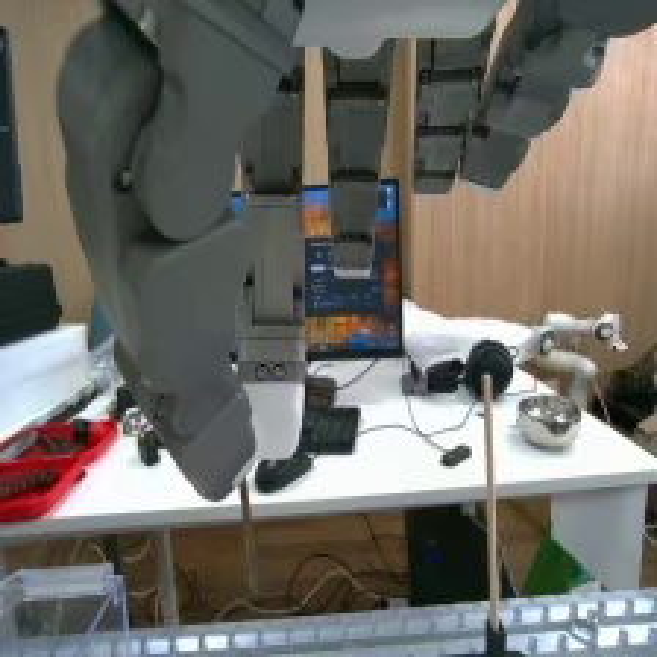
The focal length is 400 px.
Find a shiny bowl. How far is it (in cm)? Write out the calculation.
Pixel: (544, 420)
Edge pixels: (549, 397), (549, 447)
Size in the image = 447 - 397 = 50 px
Physical size ≈ 9.3 cm
Depth = focal length * physical size / size in the image = 400 * 9.3 / 50 = 74.4 cm
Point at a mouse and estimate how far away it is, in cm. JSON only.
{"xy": [271, 476], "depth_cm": 65.6}
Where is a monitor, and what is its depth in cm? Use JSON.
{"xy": [344, 318], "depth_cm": 97.5}
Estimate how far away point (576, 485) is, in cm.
65.3
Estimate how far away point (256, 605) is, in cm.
145.9
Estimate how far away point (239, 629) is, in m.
0.35
